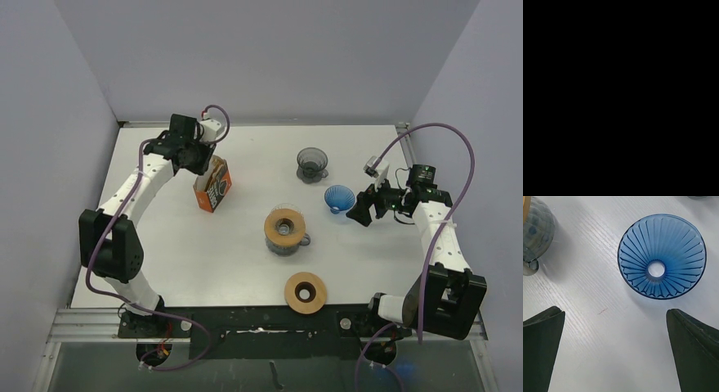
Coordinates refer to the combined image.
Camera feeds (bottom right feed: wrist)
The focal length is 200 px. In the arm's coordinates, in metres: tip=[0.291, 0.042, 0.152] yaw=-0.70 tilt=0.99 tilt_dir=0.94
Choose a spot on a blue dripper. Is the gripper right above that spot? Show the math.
Blue dripper: pixel (634, 257)
Spot straight below the gripper: (626, 311)
Error right in the picture ≈ 0.013 m
Error up in the picture ≈ 0.067 m
Picture right, in the arm's axes = (cos(yaw), sin(yaw)) = (cos(-0.70), sin(-0.70)) = (0.765, -0.644)
Picture up, in the arm's axes = (-sin(yaw), cos(yaw)) = (0.644, 0.765)
Move = error right × picture right + error up × picture up = 0.013 × (0.765, -0.644) + 0.067 × (0.644, 0.765) = (0.053, 0.043) m
Target = tip + move = (0.291, 0.042) + (0.053, 0.043) = (0.344, 0.085) m
Length of the move = √(0.053² + 0.043²) = 0.068 m
Lined up (within 0.02 m)? 0.068 ≥ 0.02, so no
